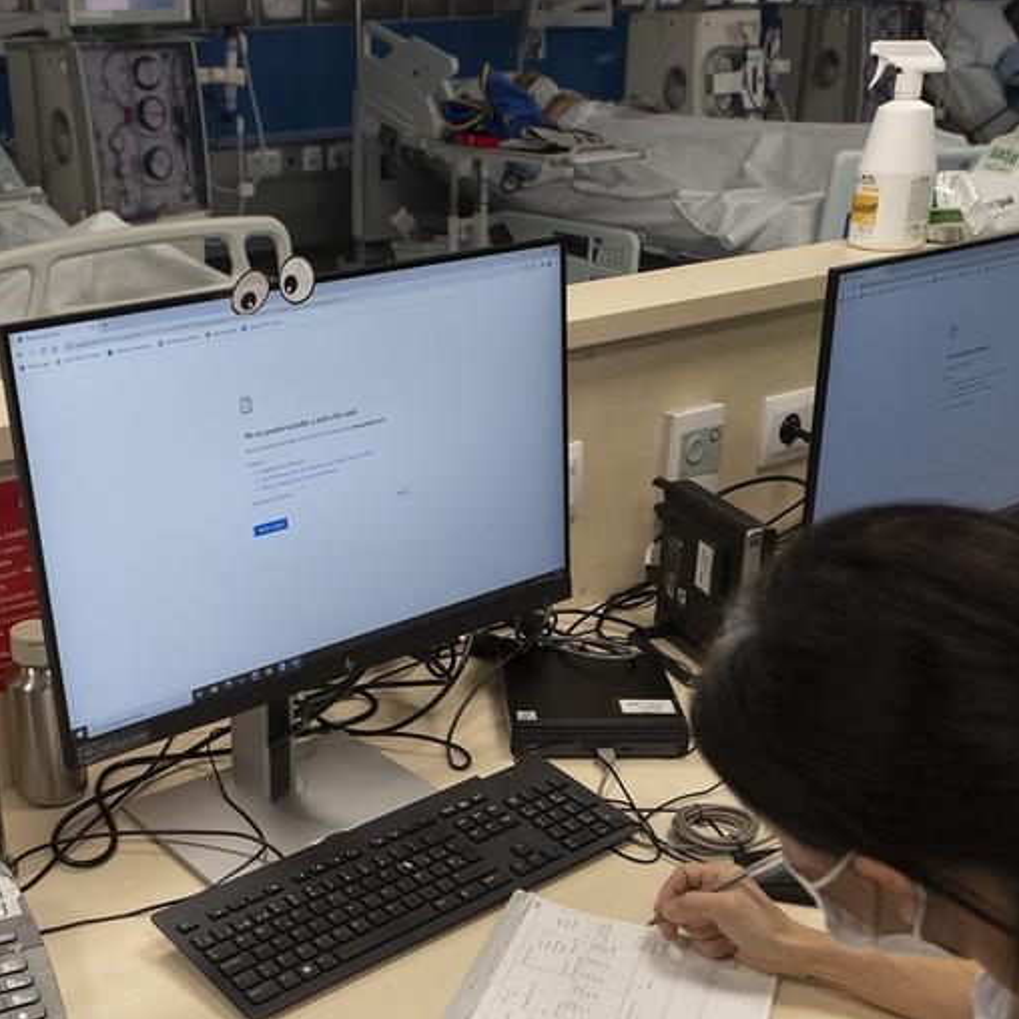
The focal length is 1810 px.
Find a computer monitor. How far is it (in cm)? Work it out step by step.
Position in the image: (289, 514)
Opposite edges: (63, 727), (558, 259)
Span in the image = √((558 − 63)² + (727 − 259)²) = 681 px
Real span ≈ 57.9 cm
Depth = focal length × real span / span in the image = 1810 × 57.9 / 681 = 153.9 cm
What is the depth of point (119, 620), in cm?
145.4
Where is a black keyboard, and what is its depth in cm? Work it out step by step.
Position in the image: (386, 887)
Opposite edges: (189, 959), (598, 801)
Span in the image = √((598 − 189)² + (959 − 801)²) = 438 px
Real span ≈ 37.6 cm
Depth = focal length × real span / span in the image = 1810 × 37.6 / 438 = 155.4 cm
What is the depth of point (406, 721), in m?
1.856
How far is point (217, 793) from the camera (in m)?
1.701
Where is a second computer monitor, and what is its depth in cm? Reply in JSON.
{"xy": [977, 370], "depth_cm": 195.5}
